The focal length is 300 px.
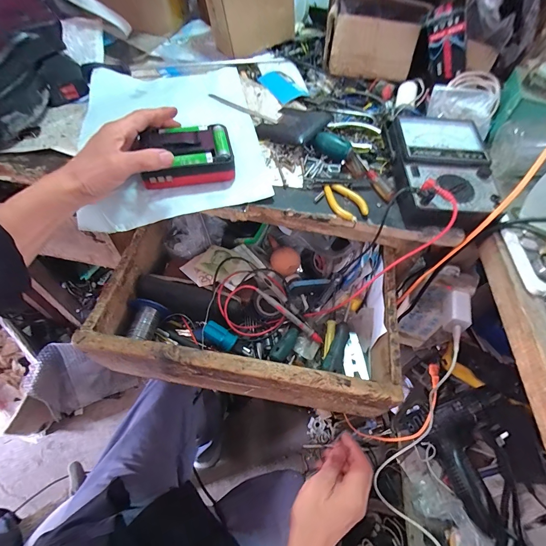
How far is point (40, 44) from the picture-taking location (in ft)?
1.337

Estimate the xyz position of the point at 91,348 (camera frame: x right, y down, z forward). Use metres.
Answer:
(-0.219, 0.090, 0.365)

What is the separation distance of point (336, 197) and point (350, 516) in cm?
38.8

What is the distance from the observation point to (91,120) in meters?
0.466

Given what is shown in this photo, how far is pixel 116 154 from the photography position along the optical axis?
32.9 centimetres

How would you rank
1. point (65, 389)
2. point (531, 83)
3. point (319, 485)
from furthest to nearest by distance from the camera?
1. point (65, 389)
2. point (531, 83)
3. point (319, 485)

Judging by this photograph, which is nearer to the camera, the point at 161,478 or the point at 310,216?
the point at 310,216

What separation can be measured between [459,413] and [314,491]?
34.4 centimetres

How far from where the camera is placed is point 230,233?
0.536 meters

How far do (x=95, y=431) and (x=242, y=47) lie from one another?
1097mm

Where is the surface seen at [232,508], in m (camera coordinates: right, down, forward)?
(-0.071, 0.408, 0.524)

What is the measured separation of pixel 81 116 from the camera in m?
0.469

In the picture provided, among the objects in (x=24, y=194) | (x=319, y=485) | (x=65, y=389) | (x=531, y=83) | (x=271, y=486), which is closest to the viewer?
(x=24, y=194)

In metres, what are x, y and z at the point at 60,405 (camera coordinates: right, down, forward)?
(-0.643, 0.402, 0.915)

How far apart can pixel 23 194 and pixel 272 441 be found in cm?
94.0

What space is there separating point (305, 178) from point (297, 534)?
43.3 centimetres

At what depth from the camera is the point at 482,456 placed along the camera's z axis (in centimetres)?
56.2

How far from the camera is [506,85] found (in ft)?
1.675

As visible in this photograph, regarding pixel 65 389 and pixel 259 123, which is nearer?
pixel 259 123

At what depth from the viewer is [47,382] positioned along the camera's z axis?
89.6 cm

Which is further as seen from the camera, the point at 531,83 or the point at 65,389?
the point at 65,389

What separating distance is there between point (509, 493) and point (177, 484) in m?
0.527

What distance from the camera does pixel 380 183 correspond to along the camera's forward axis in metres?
0.408
